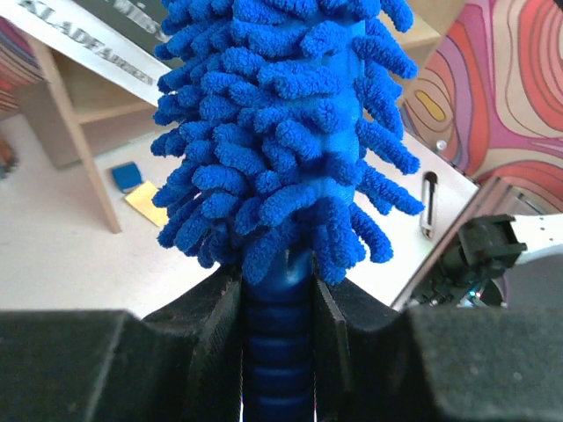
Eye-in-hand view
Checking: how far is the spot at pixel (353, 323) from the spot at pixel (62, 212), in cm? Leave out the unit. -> 60.1
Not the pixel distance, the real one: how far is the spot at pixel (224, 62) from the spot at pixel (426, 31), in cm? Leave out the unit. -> 58.4
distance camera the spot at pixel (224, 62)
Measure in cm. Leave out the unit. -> 10.5
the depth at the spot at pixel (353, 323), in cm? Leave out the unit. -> 6.7
